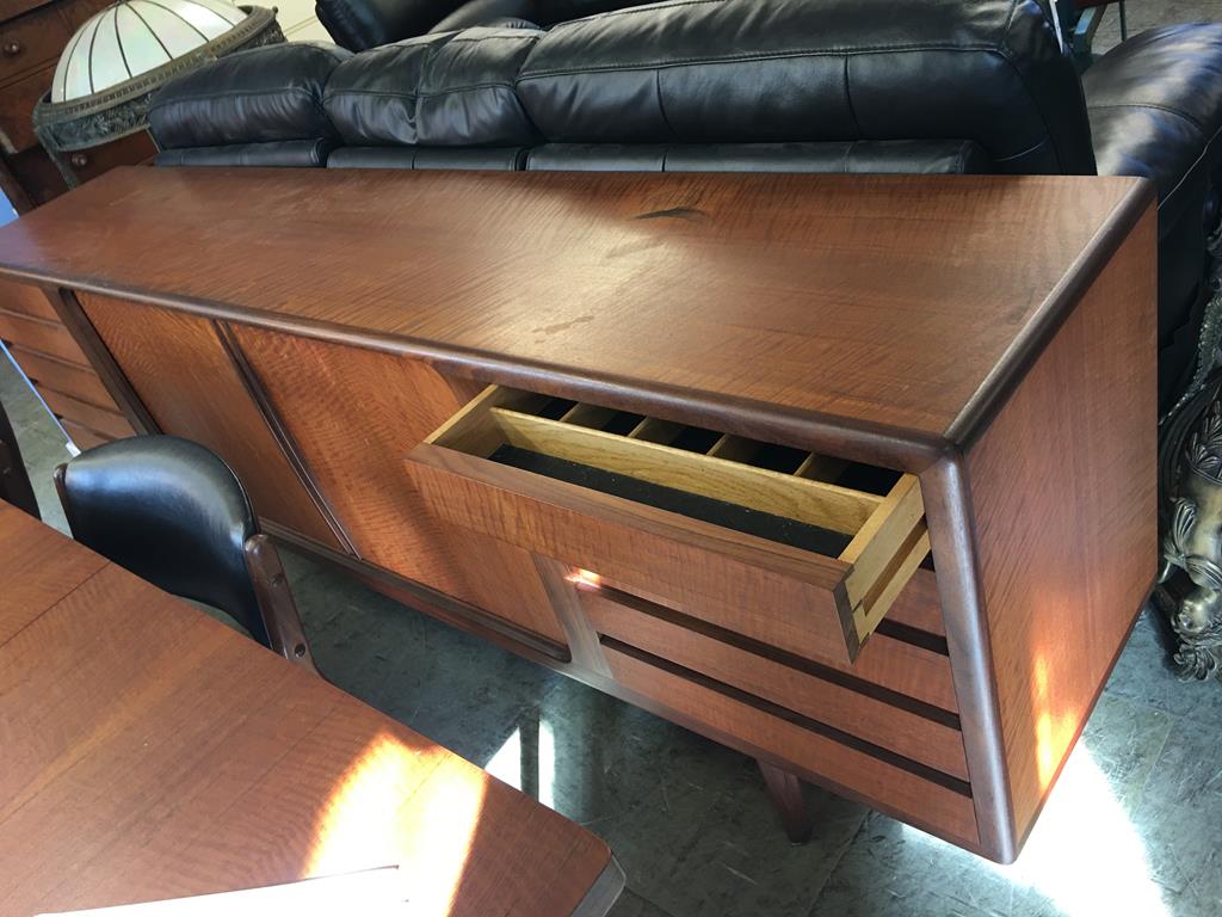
Operator: depth of the sideboard side panel at column 1069, row 516
(in feet)
Robot: roughly 5.1 feet
Operator: What's the depth of the open drawer in this frame (feet)?
Robot: roughly 4.6 feet
Operator: How long would the sideboard side panel at column 1069, row 516 be if I held it up to a ruler (feet)?
Robot: roughly 2.1 feet
Operator: Give an estimate of the overall length of the open drawer. (in feet)
Robot: roughly 1.6 feet
